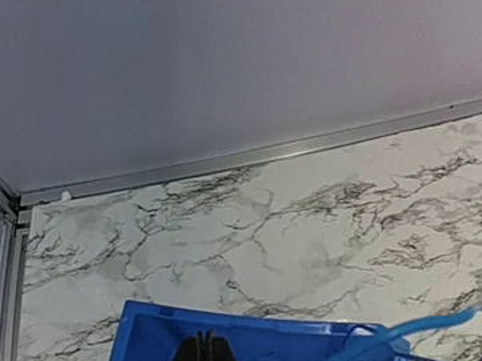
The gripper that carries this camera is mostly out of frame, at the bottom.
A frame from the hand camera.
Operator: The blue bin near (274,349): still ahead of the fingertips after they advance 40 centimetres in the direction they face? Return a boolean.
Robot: false
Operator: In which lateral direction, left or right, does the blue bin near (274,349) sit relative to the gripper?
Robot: Right for the blue bin near (274,349).
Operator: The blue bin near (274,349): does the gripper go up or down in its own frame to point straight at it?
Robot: Go down.
